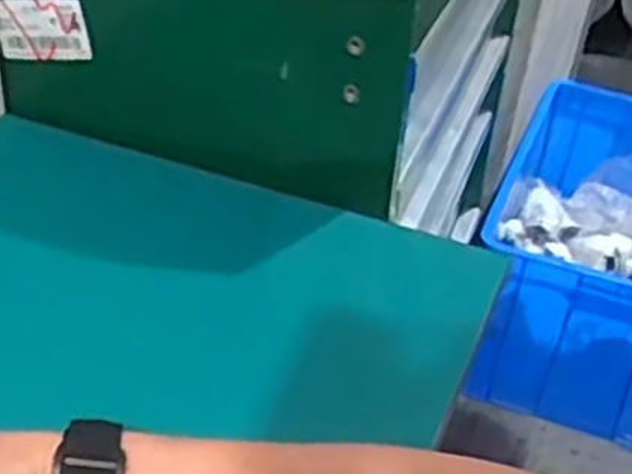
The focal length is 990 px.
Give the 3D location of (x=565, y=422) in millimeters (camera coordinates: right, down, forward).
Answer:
(388, 288, 1550)

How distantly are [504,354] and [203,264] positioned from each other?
0.958m

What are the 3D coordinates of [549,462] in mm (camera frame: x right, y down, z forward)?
(367, 354, 1562)

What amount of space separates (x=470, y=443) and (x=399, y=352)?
982 millimetres

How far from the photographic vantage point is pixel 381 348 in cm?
63.9

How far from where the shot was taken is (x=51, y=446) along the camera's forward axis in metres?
0.402

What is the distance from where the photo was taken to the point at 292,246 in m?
0.643

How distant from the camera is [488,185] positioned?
5.030 ft

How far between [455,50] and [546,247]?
0.630 meters

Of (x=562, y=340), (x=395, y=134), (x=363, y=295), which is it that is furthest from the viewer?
(x=562, y=340)

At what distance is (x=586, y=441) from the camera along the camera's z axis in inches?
61.02

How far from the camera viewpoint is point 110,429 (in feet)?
1.353

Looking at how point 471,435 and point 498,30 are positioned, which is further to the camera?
point 471,435

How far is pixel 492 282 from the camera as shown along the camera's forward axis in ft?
2.126

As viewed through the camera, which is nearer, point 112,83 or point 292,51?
point 292,51

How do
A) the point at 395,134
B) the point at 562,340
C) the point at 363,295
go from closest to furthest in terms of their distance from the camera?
1. the point at 363,295
2. the point at 395,134
3. the point at 562,340

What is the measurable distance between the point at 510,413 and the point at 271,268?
101.5cm

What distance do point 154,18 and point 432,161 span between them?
404 millimetres

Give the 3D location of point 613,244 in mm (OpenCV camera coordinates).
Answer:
(469, 12, 1571)

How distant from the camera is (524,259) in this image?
1.434 meters

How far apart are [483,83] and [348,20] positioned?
1.795 feet

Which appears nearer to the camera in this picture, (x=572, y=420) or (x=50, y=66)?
(x=50, y=66)

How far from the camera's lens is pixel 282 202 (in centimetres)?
67.8
